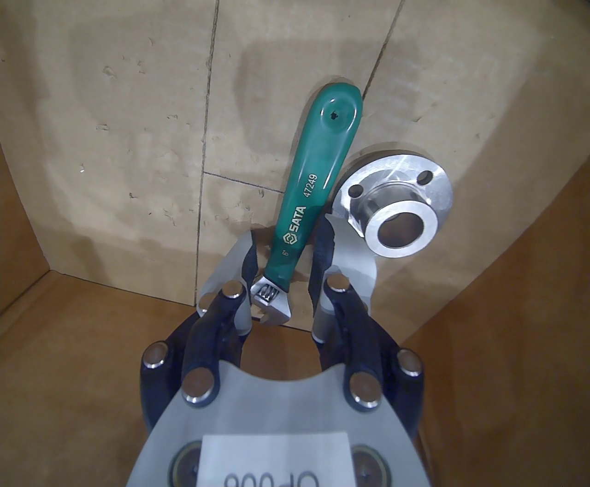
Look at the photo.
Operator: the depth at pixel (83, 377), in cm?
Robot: 11.9cm
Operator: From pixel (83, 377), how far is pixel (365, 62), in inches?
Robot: 8.3in
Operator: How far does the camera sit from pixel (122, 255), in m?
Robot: 0.145m
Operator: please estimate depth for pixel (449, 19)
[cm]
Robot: 6.9cm
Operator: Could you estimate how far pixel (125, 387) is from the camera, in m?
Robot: 0.122m
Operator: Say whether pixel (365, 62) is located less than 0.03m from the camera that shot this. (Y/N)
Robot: N
